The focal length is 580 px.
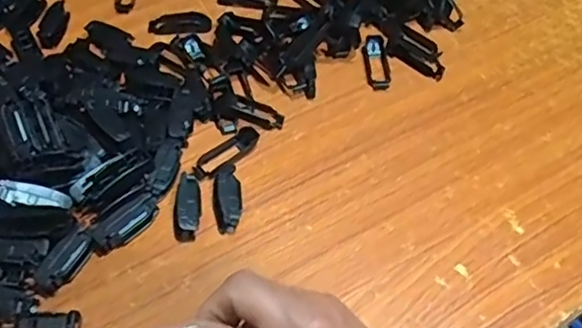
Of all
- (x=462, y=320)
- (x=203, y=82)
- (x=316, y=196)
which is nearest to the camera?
(x=462, y=320)

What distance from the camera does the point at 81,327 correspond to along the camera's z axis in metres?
0.372

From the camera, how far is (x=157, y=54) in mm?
500

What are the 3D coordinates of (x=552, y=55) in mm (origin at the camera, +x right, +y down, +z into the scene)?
(234, -97, 521)

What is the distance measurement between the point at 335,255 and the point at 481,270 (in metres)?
0.100

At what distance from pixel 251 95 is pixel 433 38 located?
17.6cm

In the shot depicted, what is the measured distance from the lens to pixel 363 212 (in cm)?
42.8

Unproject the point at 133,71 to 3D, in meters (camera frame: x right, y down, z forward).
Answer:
(-0.131, -0.077, 0.487)

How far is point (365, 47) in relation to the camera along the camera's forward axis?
516mm

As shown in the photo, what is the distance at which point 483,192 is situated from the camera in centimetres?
43.7

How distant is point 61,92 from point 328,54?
0.225 m

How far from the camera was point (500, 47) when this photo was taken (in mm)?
528

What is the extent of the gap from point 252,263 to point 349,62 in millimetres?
211

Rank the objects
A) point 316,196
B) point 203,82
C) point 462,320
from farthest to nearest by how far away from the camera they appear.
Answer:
point 203,82 > point 316,196 > point 462,320

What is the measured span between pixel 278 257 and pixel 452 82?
0.731ft

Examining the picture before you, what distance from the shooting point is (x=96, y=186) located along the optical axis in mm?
408

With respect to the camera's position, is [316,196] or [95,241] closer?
[95,241]

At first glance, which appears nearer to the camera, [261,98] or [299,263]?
[299,263]

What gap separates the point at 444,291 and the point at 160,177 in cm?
21.3

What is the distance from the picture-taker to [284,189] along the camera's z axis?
0.439 metres

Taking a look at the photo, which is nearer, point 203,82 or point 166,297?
point 166,297

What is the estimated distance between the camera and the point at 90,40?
0.512 metres

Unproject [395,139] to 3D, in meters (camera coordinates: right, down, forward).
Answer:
(0.083, -0.019, 0.462)
